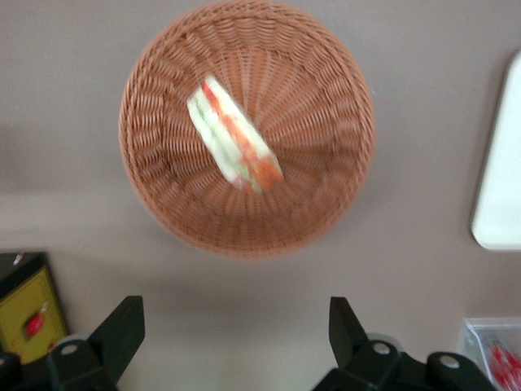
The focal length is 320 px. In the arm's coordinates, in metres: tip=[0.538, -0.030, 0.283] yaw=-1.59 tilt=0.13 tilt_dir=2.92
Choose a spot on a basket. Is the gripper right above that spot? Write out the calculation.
Basket: at (291, 75)
Where the gripper would land: (257, 179)
Error right in the image ≈ 0.043 m
Error up in the image ≈ 0.132 m
Image right, in the arm's axes = (cos(yaw), sin(yaw)) = (cos(-1.59), sin(-1.59)) = (-0.019, -1.000)
Image up, in the arm's axes = (-sin(yaw), cos(yaw)) = (1.000, -0.019)
Move = error right * image right + error up * image up = 0.043 * (-0.019, -1.000) + 0.132 * (1.000, -0.019) = (0.131, -0.046) m
New position = tip + move = (0.538, -0.030) + (0.131, -0.046) = (0.669, -0.076) m
Length of the move = sqrt(0.131^2 + (-0.046)^2) = 0.139 m
Lined up (within 0.02 m)? 0.139 >= 0.02, so no
